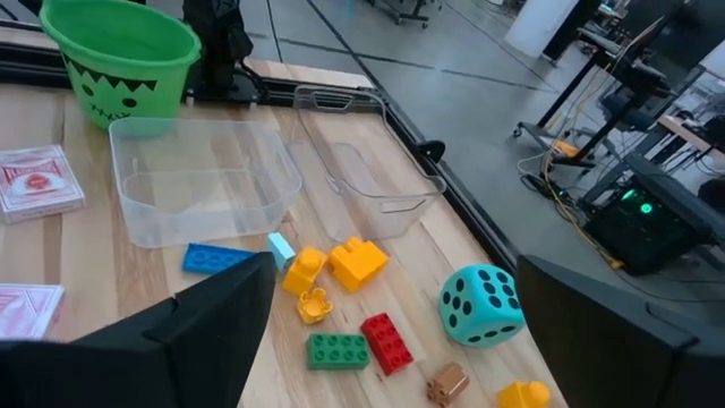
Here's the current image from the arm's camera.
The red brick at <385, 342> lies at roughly 0.42 m from the camera.
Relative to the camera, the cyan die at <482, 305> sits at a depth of 0.44 m.
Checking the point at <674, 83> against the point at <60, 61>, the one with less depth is the point at <60, 61>.
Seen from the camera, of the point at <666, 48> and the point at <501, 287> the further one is the point at <666, 48>.
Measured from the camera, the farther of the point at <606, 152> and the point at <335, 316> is the point at <606, 152>.
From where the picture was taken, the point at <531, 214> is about 2.80 m away.
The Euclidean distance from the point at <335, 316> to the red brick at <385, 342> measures 0.07 m.
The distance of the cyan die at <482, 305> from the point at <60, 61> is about 0.70 m.
